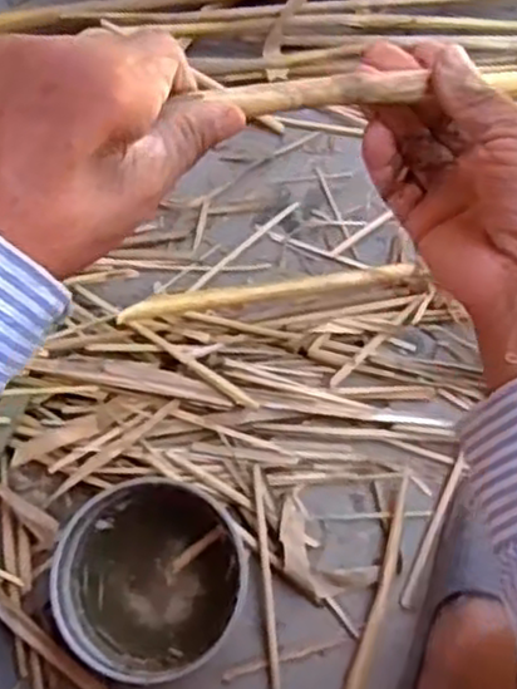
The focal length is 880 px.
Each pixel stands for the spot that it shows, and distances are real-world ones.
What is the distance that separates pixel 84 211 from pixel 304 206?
23.82 inches

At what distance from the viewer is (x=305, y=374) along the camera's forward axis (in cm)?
84.9

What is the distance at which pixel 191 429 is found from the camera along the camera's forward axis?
828 millimetres

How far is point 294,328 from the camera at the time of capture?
849 mm

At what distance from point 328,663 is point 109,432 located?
286 mm

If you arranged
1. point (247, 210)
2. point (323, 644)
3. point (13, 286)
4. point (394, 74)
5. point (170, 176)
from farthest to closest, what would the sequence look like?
1. point (247, 210)
2. point (323, 644)
3. point (394, 74)
4. point (170, 176)
5. point (13, 286)

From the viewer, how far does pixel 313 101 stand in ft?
1.228

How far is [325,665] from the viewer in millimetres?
800

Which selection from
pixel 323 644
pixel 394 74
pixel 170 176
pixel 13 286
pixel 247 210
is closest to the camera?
pixel 13 286

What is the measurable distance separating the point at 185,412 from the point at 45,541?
0.173m

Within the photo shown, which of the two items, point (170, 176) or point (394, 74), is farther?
point (394, 74)

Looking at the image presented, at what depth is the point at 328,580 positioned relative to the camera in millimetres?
820

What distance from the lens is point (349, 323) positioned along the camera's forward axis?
84.8 cm

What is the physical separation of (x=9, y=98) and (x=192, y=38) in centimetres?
65.6

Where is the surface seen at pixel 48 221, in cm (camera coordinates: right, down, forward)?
(-7.2, -4.2, 30.2)

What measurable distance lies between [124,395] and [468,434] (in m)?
0.516

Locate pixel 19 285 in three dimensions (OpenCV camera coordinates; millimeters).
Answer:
(-80, -20, 299)

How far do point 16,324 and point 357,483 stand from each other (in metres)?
0.566

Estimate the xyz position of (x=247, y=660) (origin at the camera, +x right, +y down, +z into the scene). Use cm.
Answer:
(-0.9, 28.2, 80.6)

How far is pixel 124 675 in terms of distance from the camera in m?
0.764

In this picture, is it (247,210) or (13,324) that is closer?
(13,324)

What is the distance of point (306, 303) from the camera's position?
85.4 centimetres
